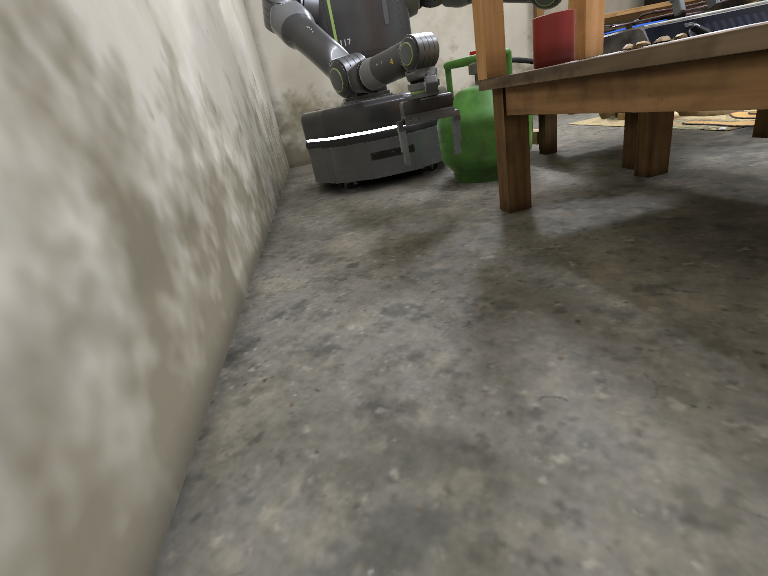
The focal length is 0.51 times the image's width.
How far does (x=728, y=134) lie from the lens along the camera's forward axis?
3.499ft

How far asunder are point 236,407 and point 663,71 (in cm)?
56.2

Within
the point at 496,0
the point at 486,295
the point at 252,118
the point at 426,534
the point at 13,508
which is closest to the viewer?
the point at 13,508

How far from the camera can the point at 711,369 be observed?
1.108 ft

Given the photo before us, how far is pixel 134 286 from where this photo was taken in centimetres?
33.4

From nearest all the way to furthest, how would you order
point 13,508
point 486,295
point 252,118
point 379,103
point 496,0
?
point 13,508
point 486,295
point 496,0
point 379,103
point 252,118

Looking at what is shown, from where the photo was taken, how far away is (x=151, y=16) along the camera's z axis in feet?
1.790

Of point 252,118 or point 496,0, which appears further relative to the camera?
point 252,118

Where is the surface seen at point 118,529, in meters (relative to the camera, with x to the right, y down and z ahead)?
(-0.163, 0.148, 0.247)

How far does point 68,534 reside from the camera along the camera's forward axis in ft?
0.688

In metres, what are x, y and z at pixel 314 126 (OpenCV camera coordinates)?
(-0.222, -0.517, 1.287)

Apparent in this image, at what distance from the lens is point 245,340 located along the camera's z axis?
0.538 metres

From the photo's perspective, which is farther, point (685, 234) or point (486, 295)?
point (685, 234)

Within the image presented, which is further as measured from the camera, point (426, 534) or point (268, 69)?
point (268, 69)

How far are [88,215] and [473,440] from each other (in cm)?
33.6

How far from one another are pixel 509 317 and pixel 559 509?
24.0cm

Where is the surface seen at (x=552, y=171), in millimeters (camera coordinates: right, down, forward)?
(445, -308, 1063)

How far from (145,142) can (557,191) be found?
789mm

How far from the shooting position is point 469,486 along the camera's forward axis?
0.282 metres

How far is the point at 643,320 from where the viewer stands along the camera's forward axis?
0.415 m

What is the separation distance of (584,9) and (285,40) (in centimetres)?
79.6

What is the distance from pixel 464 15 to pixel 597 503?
2.497m

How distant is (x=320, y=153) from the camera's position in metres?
1.323
